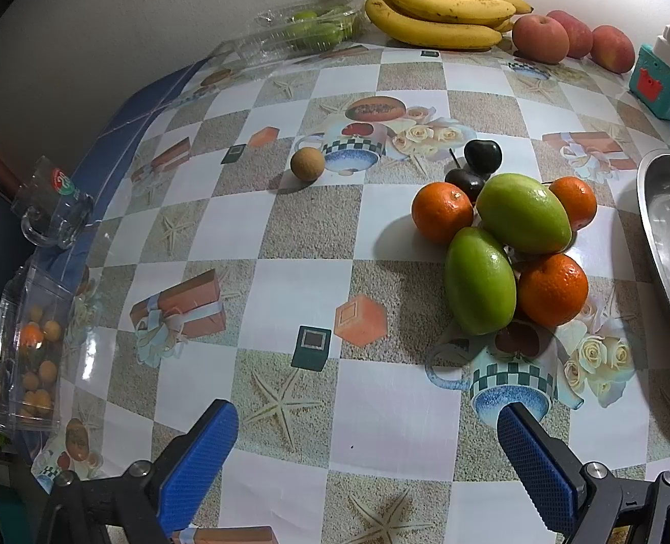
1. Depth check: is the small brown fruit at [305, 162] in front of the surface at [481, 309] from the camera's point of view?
no
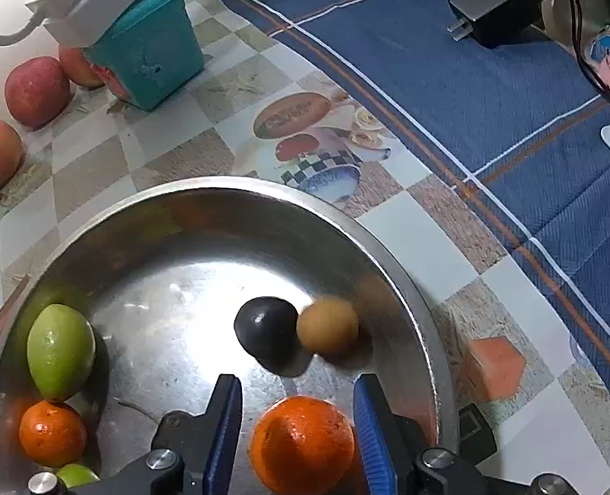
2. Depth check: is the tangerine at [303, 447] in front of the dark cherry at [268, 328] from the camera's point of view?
yes
